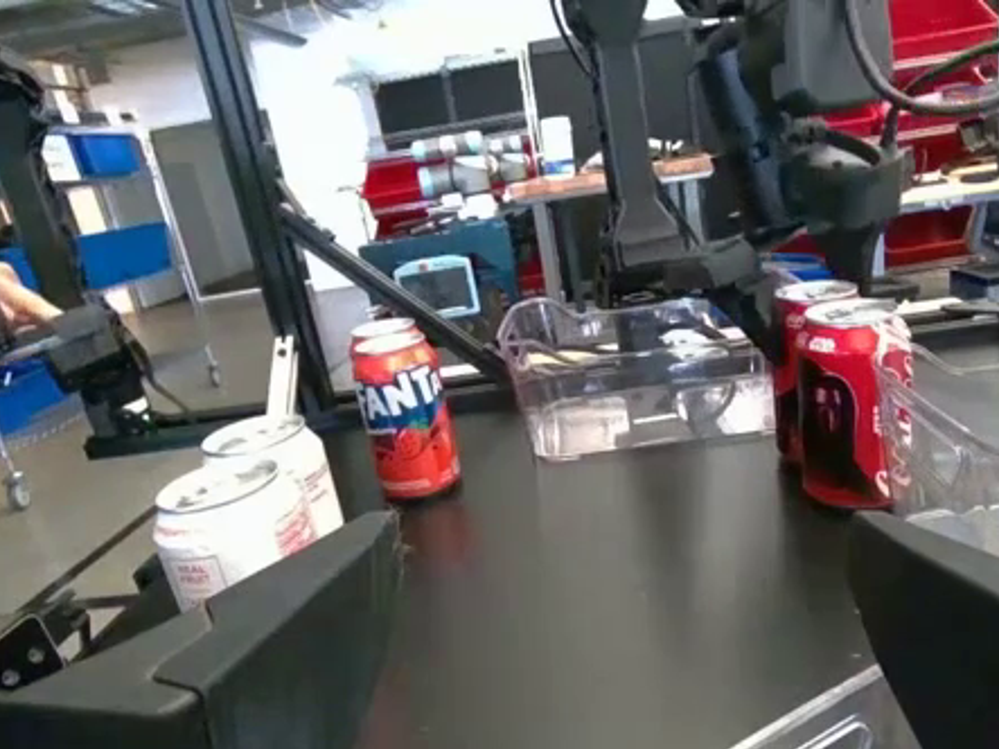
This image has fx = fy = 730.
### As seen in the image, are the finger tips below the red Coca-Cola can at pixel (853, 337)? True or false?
True.

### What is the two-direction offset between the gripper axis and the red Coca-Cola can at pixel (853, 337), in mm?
Aligning the claw with the red Coca-Cola can at pixel (853, 337) in the gripper's own frame takes 164 mm right and 56 mm down.

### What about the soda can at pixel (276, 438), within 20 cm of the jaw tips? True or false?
False

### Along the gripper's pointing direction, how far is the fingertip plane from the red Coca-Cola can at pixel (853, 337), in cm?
The forward offset of the red Coca-Cola can at pixel (853, 337) from the gripper's fingertips along the gripper's axis is 32.7 cm.

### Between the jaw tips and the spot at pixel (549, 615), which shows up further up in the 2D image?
In the 2D image, the jaw tips appear further up.

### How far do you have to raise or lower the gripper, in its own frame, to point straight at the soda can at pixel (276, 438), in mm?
The TCP, moving up or down in the gripper's frame to center on the soda can at pixel (276, 438), needs to go 95 mm down.

